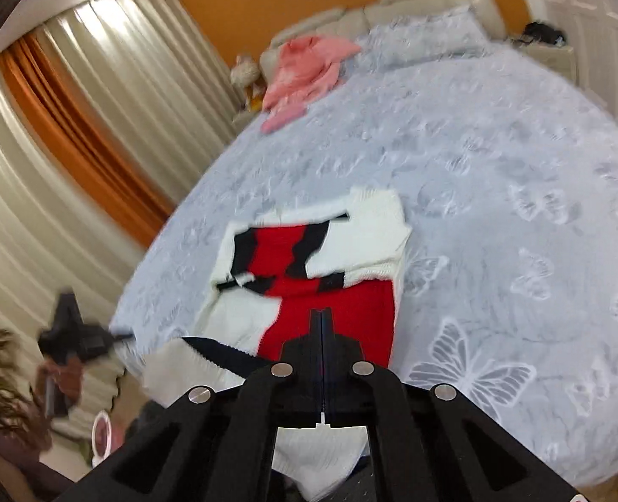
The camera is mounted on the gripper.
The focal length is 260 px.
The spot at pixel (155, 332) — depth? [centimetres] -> About 61 cm.
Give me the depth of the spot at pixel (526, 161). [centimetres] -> About 37 cm.
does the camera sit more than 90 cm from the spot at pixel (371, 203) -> Nope.
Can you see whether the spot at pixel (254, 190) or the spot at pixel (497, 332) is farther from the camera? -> The spot at pixel (254, 190).
